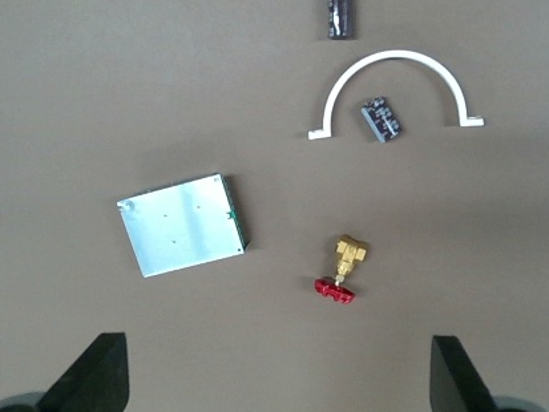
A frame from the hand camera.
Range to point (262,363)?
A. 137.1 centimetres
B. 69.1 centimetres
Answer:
B
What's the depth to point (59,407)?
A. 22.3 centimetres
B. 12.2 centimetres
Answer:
B
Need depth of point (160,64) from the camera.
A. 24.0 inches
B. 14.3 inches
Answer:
A
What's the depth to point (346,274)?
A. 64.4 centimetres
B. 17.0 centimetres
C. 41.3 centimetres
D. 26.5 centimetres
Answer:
A
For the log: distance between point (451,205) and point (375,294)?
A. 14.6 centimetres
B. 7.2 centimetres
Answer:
A
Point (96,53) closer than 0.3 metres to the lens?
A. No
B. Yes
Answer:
A
